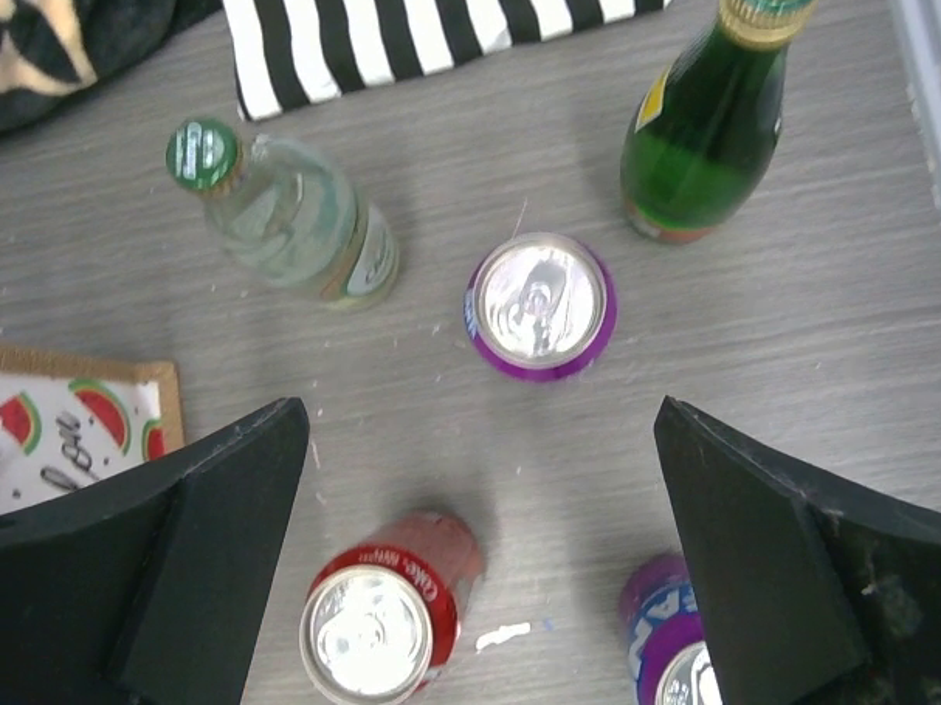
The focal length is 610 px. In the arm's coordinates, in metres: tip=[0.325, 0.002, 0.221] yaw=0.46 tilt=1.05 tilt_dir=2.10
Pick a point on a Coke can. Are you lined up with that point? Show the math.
Coke can: pixel (388, 605)
Spot straight below the gripper: (527, 432)
Offset right in the image ~ -0.048 m
Offset up in the image ~ -0.069 m
Image right, in the arm's axes = (cos(yaw), sin(yaw)) = (cos(0.46), sin(0.46)) = (0.896, 0.444)
Image up, in the arm's axes = (-sin(yaw), cos(yaw)) = (-0.444, 0.896)
Move = offset right * image right + offset up * image up = -0.048 * (0.896, 0.444) + (-0.069) * (-0.444, 0.896) = (-0.012, -0.083) m
Target = tip + move = (0.325, 0.002) + (-0.012, -0.083) = (0.313, -0.081) m
Distance to move = sqrt((-0.012)**2 + (-0.083)**2) = 0.084 m
Lined up (within 0.02 m)? 0.084 >= 0.02, so no
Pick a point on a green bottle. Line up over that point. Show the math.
Green bottle: pixel (701, 143)
Spot straight below the gripper: (527, 432)
Offset right in the image ~ 0.079 m
Offset up in the image ~ 0.113 m
Image right, in the arm's axes = (cos(yaw), sin(yaw)) = (cos(0.46), sin(0.46)) = (0.896, 0.444)
Image up, in the arm's axes = (-sin(yaw), cos(yaw)) = (-0.444, 0.896)
Move = offset right * image right + offset up * image up = 0.079 * (0.896, 0.444) + 0.113 * (-0.444, 0.896) = (0.021, 0.136) m
Target = tip + move = (0.325, 0.002) + (0.021, 0.136) = (0.346, 0.138) m
Distance to move = sqrt(0.021**2 + 0.136**2) = 0.138 m
Already lined up (within 0.02 m)? 0.138 >= 0.02, so no
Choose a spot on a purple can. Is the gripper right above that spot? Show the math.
Purple can: pixel (538, 295)
Spot straight below the gripper: (527, 432)
Offset right in the image ~ 0.012 m
Offset up in the image ~ 0.052 m
Image right, in the arm's axes = (cos(yaw), sin(yaw)) = (cos(0.46), sin(0.46)) = (0.896, 0.444)
Image up, in the arm's axes = (-sin(yaw), cos(yaw)) = (-0.444, 0.896)
Move = offset right * image right + offset up * image up = 0.012 * (0.896, 0.444) + 0.052 * (-0.444, 0.896) = (-0.012, 0.052) m
Target = tip + move = (0.325, 0.002) + (-0.012, 0.052) = (0.313, 0.054) m
Distance to move = sqrt((-0.012)**2 + 0.052**2) = 0.053 m
Lined up (within 0.02 m)? 0.053 >= 0.02, so no
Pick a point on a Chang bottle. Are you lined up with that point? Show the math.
Chang bottle: pixel (287, 213)
Spot straight below the gripper: (527, 432)
Offset right in the image ~ -0.088 m
Offset up in the image ~ 0.085 m
Image right, in the arm's axes = (cos(yaw), sin(yaw)) = (cos(0.46), sin(0.46)) = (0.896, 0.444)
Image up, in the arm's axes = (-sin(yaw), cos(yaw)) = (-0.444, 0.896)
Move = offset right * image right + offset up * image up = -0.088 * (0.896, 0.444) + 0.085 * (-0.444, 0.896) = (-0.117, 0.037) m
Target = tip + move = (0.325, 0.002) + (-0.117, 0.037) = (0.208, 0.039) m
Distance to move = sqrt((-0.117)**2 + 0.037**2) = 0.123 m
Lined up (within 0.02 m)? 0.123 >= 0.02, so no
